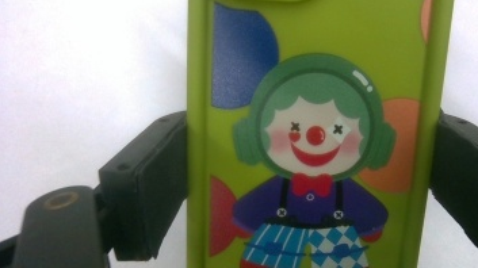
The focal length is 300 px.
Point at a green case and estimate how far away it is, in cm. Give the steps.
Location: (318, 41)
Endpoints: (187, 105), (439, 105)
Apparent size = 439 - 187 = 252 px
Real size ≈ 6.8 cm
Distance = focal length × real size / apparent size = 300 × 6.8 / 252 = 8.1 cm
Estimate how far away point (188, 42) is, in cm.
7.7
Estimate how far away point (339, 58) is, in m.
0.077
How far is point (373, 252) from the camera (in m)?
0.086
